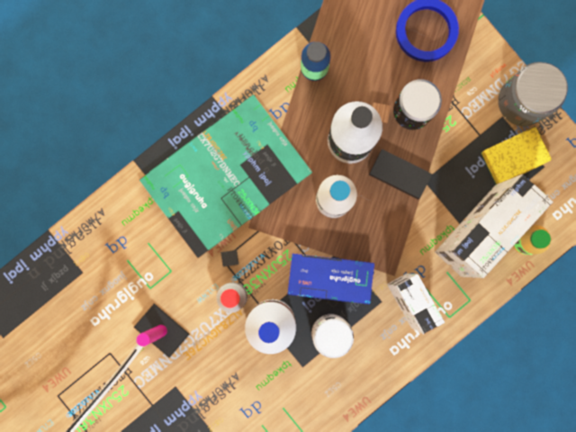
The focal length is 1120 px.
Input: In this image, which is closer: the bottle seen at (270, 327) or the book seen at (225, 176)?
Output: the bottle
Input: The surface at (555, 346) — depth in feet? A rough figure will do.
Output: roughly 8 feet
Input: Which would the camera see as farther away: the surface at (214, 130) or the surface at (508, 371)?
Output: the surface at (508, 371)
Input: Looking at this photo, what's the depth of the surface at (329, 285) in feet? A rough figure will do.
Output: roughly 6 feet
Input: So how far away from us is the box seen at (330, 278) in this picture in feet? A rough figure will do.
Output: roughly 6 feet
